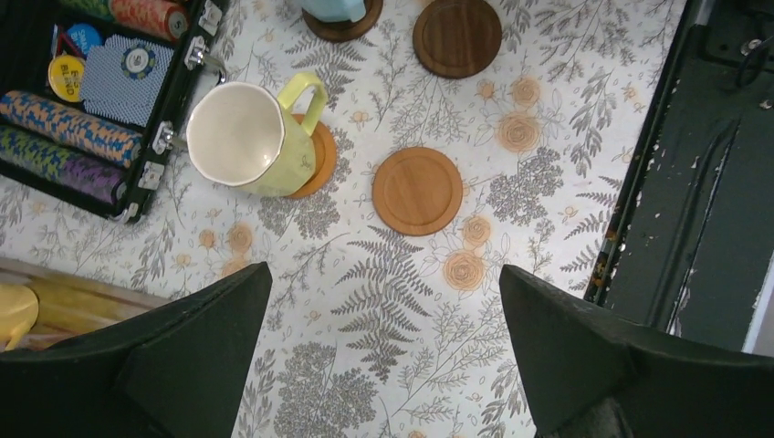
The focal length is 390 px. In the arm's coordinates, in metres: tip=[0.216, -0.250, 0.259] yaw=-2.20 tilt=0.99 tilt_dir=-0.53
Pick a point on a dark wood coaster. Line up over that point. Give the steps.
Dark wood coaster: at (458, 29)
Where the gripper would land: (422, 268)
Offset right in the image ≈ 0.039 m
Offset up in the image ≈ 0.242 m
Image right, in the arm's axes = (cos(yaw), sin(yaw)) = (cos(-2.20), sin(-2.20)) = (-0.589, -0.808)
Image up, in the arm's axes = (-sin(yaw), cos(yaw)) = (0.808, -0.589)
Move = offset right * image right + offset up * image up = 0.039 * (-0.589, -0.808) + 0.242 * (0.808, -0.589) = (0.173, -0.174) m
Target = tip + move = (0.216, -0.250) + (0.173, -0.174) = (0.389, -0.424) m
Length of the move = sqrt(0.173^2 + (-0.174)^2) = 0.245 m
Lined up before moving (within 0.02 m)? 0.245 >= 0.02, so no
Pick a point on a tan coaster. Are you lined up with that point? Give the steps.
Tan coaster: at (417, 182)
Where the gripper would land: (422, 268)
Offset right in the image ≈ -0.004 m
Offset up in the image ≈ 0.086 m
Image right, in the arm's axes = (cos(yaw), sin(yaw)) = (cos(-2.20), sin(-2.20)) = (-0.589, -0.808)
Image up, in the arm's axes = (-sin(yaw), cos(yaw)) = (0.808, -0.589)
Move = offset right * image right + offset up * image up = -0.004 * (-0.589, -0.808) + 0.086 * (0.808, -0.589) = (0.072, -0.047) m
Target = tip + move = (0.216, -0.250) + (0.072, -0.047) = (0.288, -0.297) m
Length of the move = sqrt(0.072^2 + (-0.047)^2) = 0.086 m
Lined up (within 0.02 m)? 0.086 >= 0.02, so no
